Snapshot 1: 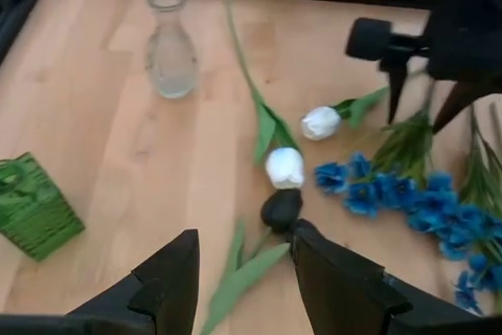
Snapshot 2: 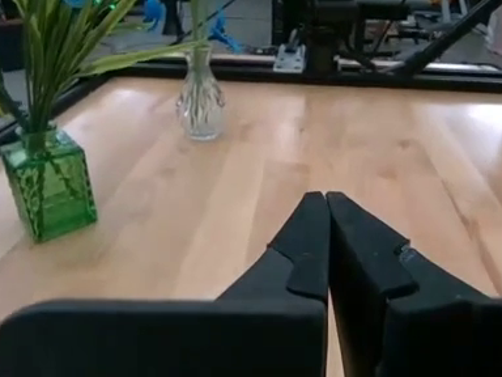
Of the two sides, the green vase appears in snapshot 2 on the left.
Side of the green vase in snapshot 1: left.
